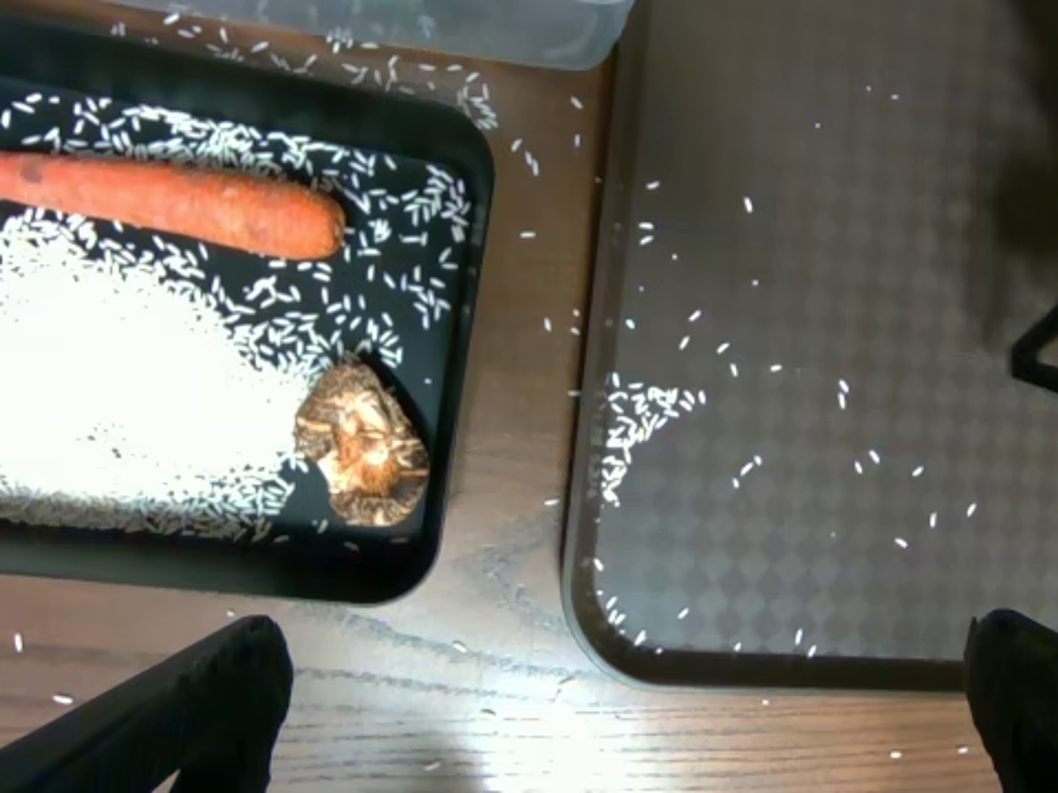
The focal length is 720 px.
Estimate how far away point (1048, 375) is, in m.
0.292
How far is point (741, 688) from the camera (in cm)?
31.8
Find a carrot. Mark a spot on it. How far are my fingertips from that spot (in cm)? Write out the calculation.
Where the fingertips would meet: pixel (621, 650), depth ≈ 9.5 cm
Carrot: pixel (274, 219), depth ≈ 26.2 cm
Ahead = object depth − fingertip depth = 26.2 − 9.5 = 16.7 cm
Right of the fingertips ≈ -13.0 cm
Down from the fingertips ≈ -10.0 cm
Total distance = √(ahead² + right² + down²) = √(16.7² + (-13.0)² + (-10.0)²) = 23.4 cm
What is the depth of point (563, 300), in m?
0.313
